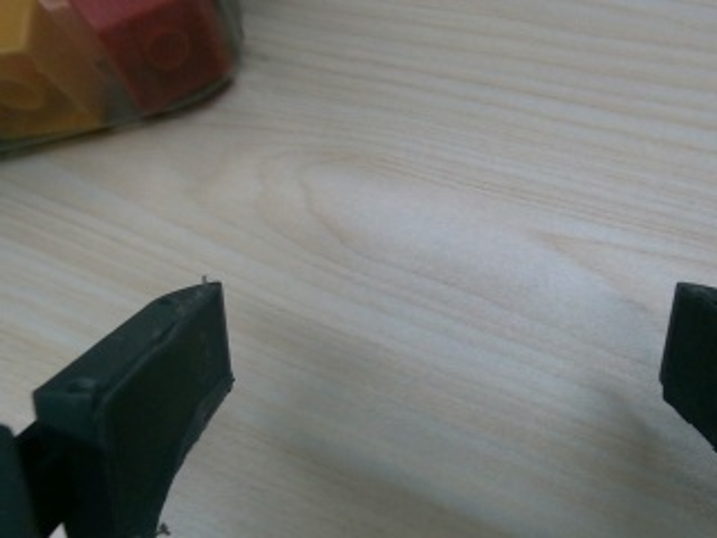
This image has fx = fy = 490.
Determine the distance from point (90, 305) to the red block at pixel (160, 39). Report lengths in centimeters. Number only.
7.7

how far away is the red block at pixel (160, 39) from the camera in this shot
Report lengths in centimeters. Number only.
14.4

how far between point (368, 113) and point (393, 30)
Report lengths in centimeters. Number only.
4.0

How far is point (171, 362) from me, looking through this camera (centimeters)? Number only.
7.0

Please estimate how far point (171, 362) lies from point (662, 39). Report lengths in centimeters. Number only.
17.3

